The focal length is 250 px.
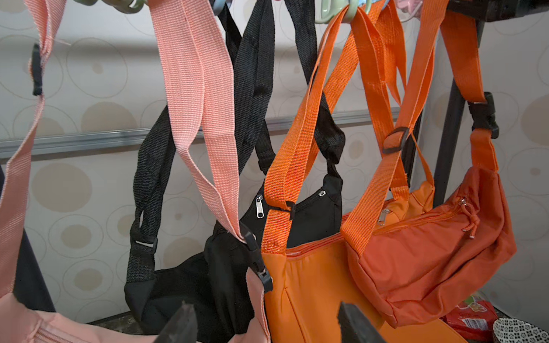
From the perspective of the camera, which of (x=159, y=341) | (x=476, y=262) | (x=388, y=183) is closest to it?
(x=159, y=341)

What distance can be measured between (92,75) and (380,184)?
561 mm

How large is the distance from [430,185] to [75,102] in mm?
682

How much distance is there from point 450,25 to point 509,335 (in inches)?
22.37

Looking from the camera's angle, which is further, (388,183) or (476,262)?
(476,262)

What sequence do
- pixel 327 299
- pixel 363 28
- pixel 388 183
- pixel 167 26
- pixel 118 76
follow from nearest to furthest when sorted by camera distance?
pixel 167 26, pixel 363 28, pixel 388 183, pixel 327 299, pixel 118 76

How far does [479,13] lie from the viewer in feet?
0.96

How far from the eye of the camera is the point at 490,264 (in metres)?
0.37

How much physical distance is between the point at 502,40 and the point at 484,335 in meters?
0.65

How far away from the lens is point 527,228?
625mm

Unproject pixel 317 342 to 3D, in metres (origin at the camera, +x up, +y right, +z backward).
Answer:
(-0.195, 0.052, -0.298)

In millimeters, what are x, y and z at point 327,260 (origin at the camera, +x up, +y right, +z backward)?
(-123, 77, -363)

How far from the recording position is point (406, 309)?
0.36 metres

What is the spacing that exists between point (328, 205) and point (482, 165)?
23.9cm

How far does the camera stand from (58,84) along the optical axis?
18.37 inches

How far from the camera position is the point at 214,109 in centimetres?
20.2

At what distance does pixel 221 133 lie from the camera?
203mm

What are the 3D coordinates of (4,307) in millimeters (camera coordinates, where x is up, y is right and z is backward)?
(-96, -205, -177)

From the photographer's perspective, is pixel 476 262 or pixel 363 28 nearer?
pixel 363 28

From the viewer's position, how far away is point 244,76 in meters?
0.23

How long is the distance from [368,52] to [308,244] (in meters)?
0.26

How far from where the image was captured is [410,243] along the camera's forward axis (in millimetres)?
378

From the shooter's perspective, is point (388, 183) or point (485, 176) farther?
point (485, 176)
